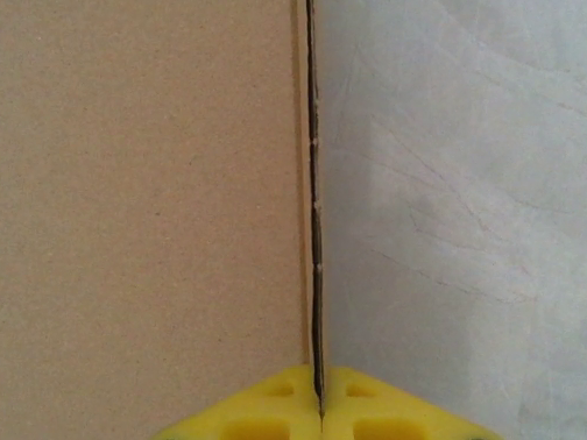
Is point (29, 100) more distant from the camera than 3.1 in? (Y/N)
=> Y
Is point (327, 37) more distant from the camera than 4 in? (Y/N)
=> Y
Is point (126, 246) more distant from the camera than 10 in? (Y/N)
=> N
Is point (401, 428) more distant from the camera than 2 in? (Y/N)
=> Y
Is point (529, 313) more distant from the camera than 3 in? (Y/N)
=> Y
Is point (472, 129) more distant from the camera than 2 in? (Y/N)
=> Y
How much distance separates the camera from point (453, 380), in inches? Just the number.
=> 6.0
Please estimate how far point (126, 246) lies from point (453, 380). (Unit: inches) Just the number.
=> 4.7
